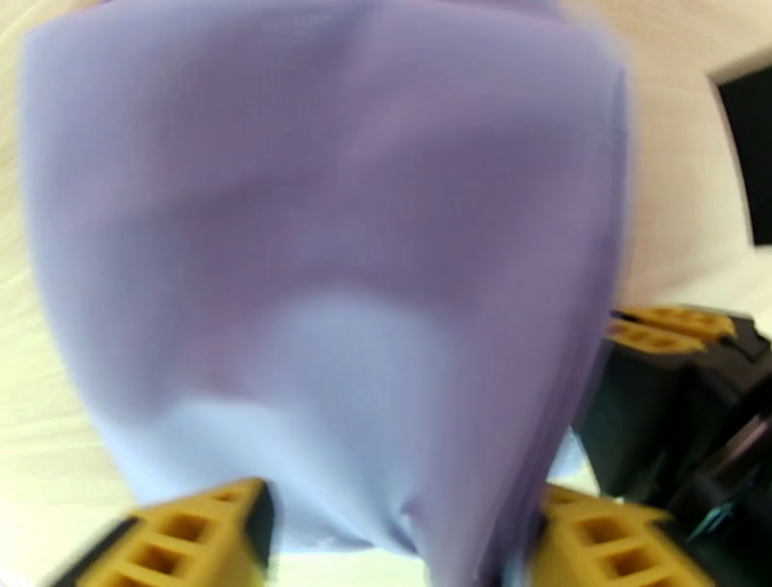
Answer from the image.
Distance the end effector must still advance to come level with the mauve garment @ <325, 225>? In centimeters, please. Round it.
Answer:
7
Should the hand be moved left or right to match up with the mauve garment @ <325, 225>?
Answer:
left
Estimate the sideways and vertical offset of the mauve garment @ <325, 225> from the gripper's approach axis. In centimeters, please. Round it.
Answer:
left: 2, then up: 5
